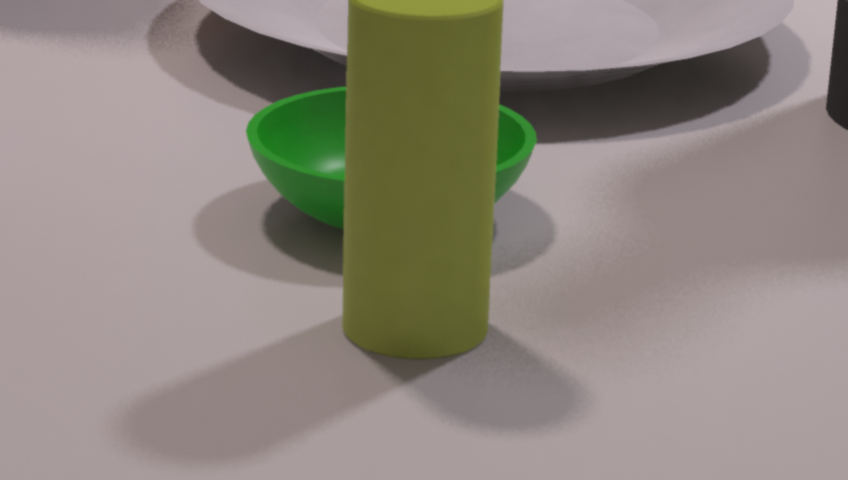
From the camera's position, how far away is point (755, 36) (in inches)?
27.83

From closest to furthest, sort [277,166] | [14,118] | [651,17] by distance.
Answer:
[277,166] → [14,118] → [651,17]

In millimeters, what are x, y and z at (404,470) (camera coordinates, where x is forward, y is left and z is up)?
(474, 4, -51)

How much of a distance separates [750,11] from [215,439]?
33.4 cm

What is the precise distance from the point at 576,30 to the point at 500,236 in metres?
0.185

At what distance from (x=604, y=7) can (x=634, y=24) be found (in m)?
0.022

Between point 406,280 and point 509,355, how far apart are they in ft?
0.110

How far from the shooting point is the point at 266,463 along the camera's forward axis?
18.71 inches

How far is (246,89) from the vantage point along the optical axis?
2.322 ft

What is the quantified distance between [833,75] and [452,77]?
0.235 m

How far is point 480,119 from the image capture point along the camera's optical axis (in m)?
0.507

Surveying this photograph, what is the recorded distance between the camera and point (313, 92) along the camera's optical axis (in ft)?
2.075

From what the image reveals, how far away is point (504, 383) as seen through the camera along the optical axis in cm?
51.5

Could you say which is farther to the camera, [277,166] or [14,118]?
[14,118]

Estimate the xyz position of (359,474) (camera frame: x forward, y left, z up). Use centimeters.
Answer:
(47.2, 1.4, -5.1)

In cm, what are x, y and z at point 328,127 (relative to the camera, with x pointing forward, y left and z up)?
(63.3, 2.8, 3.3)

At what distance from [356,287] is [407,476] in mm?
68

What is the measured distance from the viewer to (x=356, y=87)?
0.507 metres

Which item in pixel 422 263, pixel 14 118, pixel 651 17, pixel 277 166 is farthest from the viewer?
pixel 651 17

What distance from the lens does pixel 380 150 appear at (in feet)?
1.662

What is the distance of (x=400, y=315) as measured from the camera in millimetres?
521

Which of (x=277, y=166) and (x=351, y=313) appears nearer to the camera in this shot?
(x=351, y=313)
